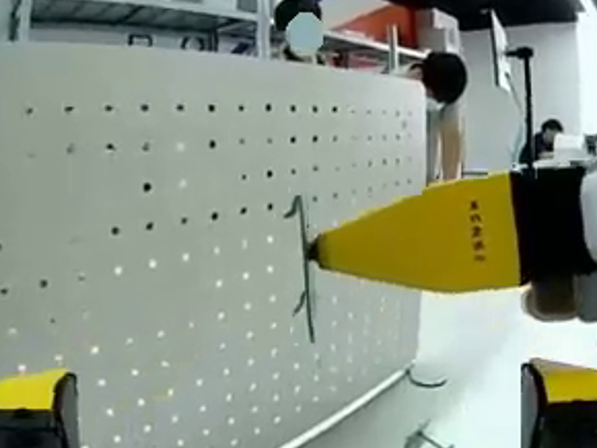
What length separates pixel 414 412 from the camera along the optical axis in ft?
1.51

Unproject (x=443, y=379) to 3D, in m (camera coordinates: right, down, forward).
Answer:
(0.187, 0.207, 0.523)

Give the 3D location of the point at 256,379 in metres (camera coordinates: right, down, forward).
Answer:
(-0.036, 0.136, 0.362)

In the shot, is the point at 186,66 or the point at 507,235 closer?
the point at 507,235

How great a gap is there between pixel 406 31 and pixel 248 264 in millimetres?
4899

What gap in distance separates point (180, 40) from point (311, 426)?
2945 mm

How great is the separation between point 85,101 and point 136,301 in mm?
133

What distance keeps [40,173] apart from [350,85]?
0.928 feet

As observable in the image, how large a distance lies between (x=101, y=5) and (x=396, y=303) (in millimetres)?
2274

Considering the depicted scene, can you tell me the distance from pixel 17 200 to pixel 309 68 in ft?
0.83

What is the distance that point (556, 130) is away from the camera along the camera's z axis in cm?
414.5

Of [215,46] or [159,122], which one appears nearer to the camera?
[159,122]

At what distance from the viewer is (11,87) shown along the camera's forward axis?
19.6 cm

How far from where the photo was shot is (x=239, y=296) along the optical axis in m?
0.34

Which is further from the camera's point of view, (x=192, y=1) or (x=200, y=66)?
(x=192, y=1)

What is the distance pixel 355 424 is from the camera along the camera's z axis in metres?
0.45

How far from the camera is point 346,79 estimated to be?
387 millimetres

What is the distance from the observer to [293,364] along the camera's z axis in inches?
15.47

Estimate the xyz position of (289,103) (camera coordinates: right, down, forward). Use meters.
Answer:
(-0.008, -0.097, 0.342)

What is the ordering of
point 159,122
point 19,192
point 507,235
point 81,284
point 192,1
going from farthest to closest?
1. point 192,1
2. point 159,122
3. point 81,284
4. point 19,192
5. point 507,235

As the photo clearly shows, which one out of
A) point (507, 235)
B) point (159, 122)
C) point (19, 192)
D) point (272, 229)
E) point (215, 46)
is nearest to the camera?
point (507, 235)

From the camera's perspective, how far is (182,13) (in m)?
2.34

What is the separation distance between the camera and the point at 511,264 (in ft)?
0.29
